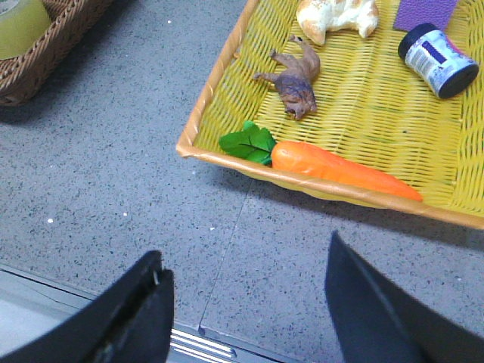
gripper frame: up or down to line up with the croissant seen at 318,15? Shift up.
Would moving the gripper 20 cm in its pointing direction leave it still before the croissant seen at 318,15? Yes.
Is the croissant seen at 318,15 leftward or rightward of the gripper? The croissant seen at 318,15? right.
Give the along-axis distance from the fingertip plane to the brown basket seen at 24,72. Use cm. About 30.8 cm along the axis.
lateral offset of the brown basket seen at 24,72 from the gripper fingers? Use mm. Something like 232 mm to the left.
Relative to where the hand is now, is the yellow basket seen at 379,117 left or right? Right, that's it.
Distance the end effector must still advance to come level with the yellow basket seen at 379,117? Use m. Around 0.304 m forward.
